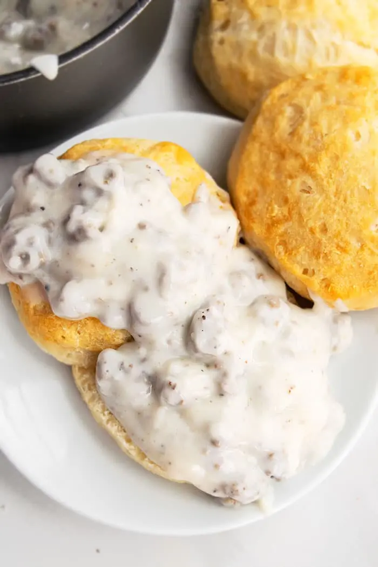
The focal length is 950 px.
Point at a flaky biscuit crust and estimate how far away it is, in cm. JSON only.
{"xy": [90, 328], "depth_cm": 31.4}
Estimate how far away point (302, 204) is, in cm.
31.9
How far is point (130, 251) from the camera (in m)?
0.304
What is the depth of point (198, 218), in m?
0.315
